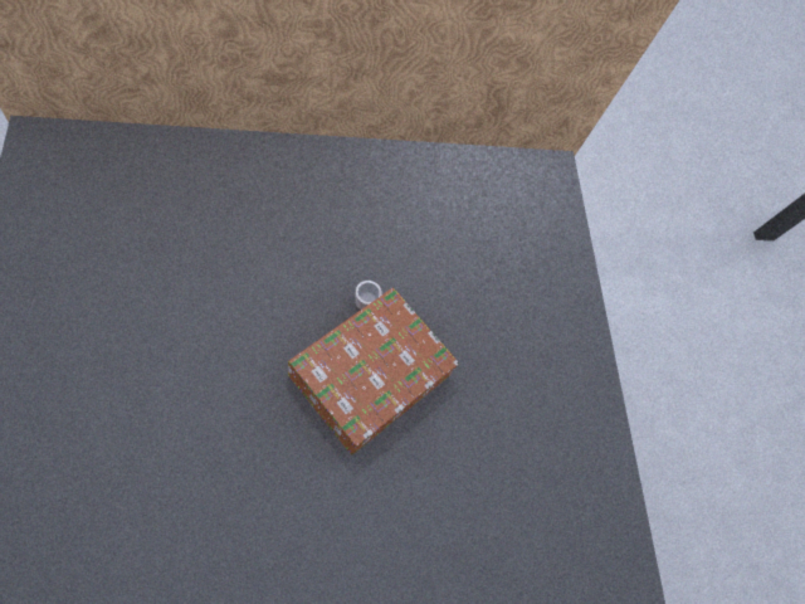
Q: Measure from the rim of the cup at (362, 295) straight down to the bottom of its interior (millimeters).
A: 31
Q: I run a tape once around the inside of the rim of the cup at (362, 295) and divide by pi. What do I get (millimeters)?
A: 38
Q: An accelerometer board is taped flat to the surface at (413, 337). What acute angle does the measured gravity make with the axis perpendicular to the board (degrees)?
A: 0
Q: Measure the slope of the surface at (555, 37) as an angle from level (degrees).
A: 90
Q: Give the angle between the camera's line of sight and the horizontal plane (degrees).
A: 64
